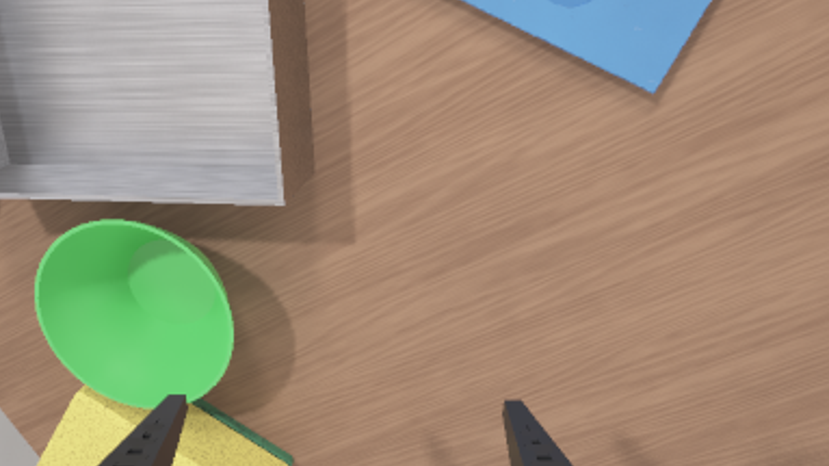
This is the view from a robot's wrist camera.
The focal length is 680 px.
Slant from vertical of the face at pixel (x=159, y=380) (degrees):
28
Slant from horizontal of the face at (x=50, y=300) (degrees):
65
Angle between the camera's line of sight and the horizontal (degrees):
69
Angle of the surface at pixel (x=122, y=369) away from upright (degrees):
28
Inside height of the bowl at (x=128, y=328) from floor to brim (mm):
36
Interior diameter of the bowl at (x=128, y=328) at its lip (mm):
83
